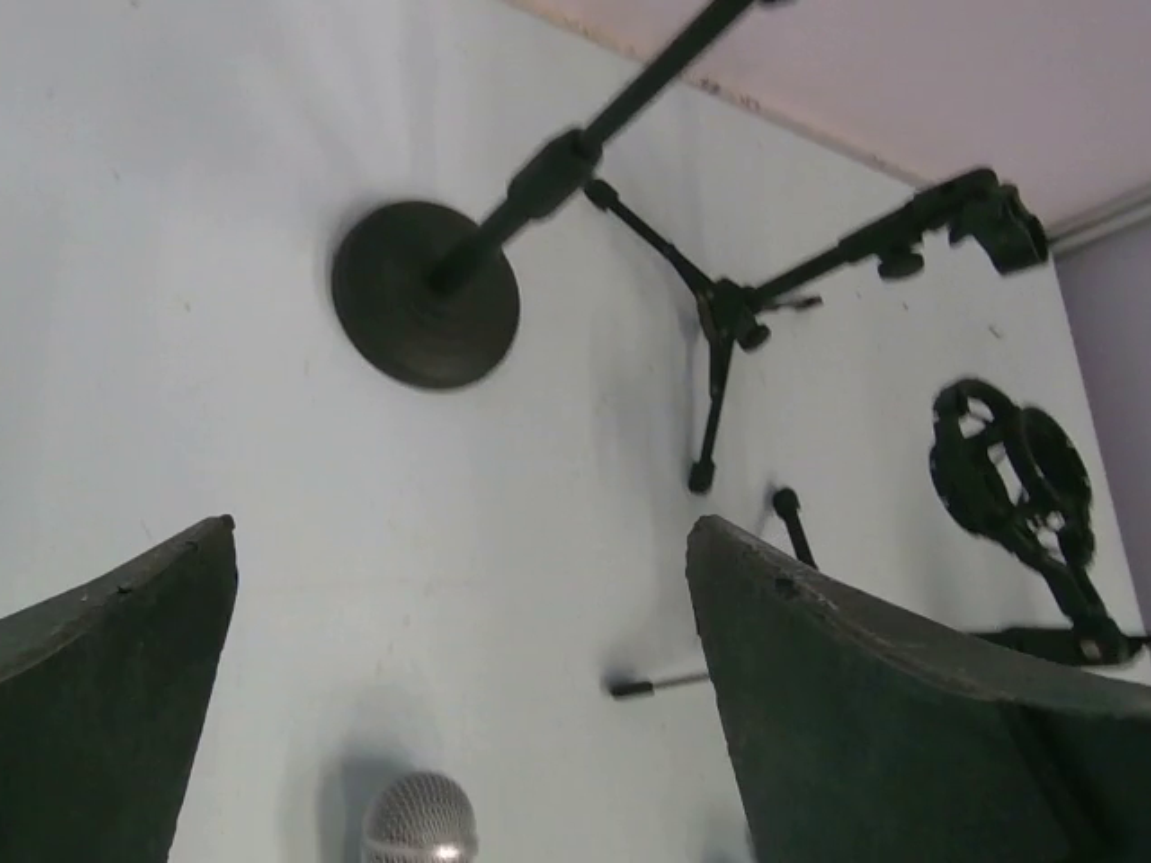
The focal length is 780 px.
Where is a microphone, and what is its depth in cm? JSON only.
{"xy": [416, 826], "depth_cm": 31.2}
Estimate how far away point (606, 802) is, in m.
0.405
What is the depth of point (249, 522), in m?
0.355
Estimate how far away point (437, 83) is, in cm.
47.8
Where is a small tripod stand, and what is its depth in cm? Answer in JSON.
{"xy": [973, 205], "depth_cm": 37.3}
